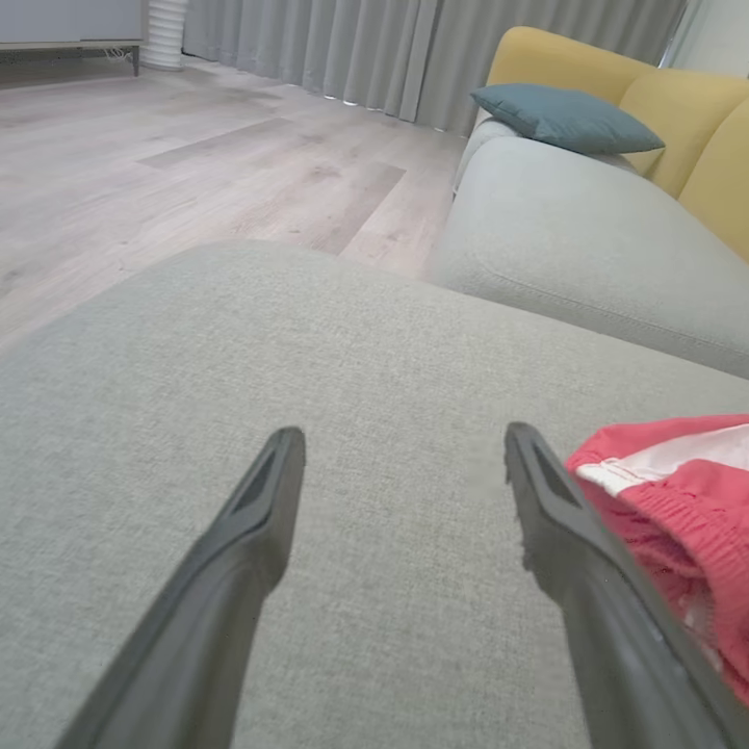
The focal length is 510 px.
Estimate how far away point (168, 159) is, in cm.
165.8
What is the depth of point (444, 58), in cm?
325.3
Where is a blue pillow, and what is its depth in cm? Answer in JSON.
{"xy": [565, 118], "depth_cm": 151.8}
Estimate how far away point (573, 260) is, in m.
0.664
